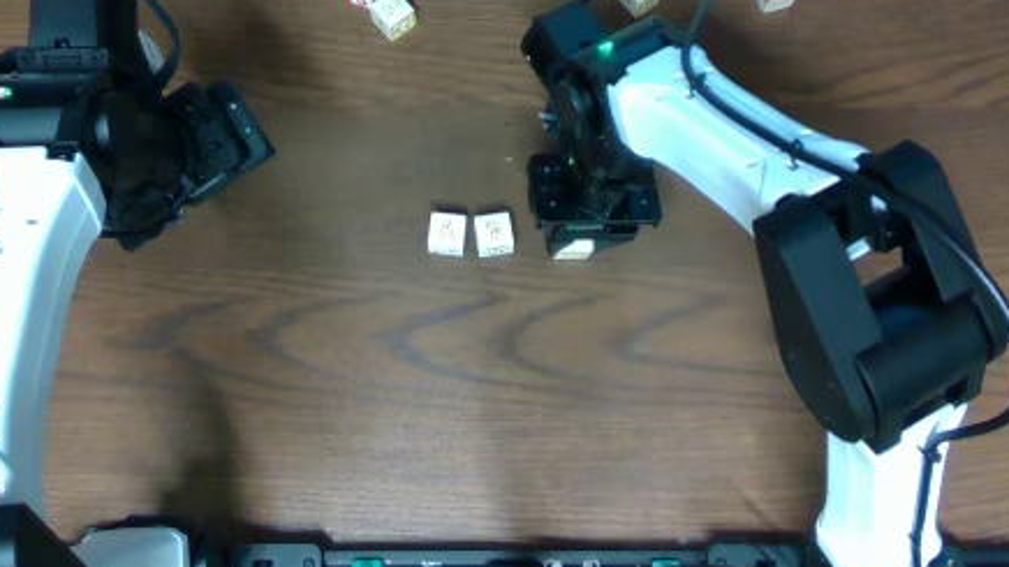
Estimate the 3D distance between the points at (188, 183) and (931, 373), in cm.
46.1
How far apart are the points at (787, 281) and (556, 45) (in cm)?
30.7
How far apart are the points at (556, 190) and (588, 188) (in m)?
0.043
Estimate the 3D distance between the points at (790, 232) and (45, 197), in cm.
35.1
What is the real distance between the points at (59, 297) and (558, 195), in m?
0.427
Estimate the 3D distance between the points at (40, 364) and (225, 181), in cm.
25.3
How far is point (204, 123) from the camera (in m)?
0.704
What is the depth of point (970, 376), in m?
0.528
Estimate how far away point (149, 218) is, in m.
0.706
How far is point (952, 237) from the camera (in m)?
0.509
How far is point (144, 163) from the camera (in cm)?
64.0
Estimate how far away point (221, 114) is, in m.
0.724
